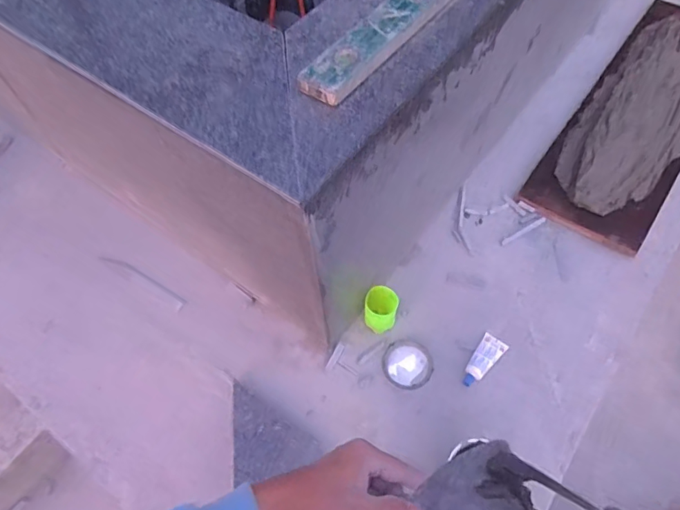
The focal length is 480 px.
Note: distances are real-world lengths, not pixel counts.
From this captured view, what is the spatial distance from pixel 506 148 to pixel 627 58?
0.498m

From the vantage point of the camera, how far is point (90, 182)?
1149 mm

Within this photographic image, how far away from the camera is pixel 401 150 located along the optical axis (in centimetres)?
65.7

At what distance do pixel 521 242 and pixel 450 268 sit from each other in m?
0.167

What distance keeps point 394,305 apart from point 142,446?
1.621 ft

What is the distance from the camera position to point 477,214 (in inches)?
40.80

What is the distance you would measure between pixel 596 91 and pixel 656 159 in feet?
0.857

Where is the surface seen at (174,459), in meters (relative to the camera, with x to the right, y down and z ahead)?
(-0.272, 0.337, 0.790)

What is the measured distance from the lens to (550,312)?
2.988ft

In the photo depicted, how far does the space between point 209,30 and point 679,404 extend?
5.681 feet

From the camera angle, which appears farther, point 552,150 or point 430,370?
point 552,150

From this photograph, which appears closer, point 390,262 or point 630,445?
point 390,262

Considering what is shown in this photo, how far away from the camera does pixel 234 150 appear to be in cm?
55.1

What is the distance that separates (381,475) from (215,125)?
0.421 meters

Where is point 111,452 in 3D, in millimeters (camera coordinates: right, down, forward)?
(-384, 333, 809)

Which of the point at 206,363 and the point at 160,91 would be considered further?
the point at 206,363

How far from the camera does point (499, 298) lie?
3.056ft

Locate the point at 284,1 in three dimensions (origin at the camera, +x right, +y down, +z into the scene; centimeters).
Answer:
(-28.1, -128.2, 242.5)

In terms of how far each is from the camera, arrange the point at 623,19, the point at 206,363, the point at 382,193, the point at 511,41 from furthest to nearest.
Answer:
the point at 623,19 > the point at 206,363 > the point at 511,41 > the point at 382,193

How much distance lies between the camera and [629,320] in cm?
90.0

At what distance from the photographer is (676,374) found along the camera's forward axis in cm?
158.8

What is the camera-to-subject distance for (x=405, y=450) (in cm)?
80.1

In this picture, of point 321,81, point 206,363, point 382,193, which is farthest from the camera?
point 206,363
